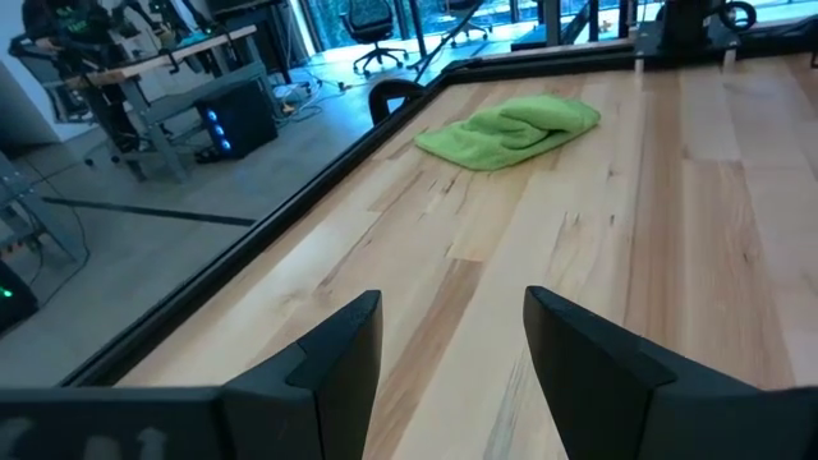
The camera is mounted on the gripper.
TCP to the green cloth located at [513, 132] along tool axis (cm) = 35.4
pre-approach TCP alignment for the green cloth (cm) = 9.5 to the right; 0.7 up
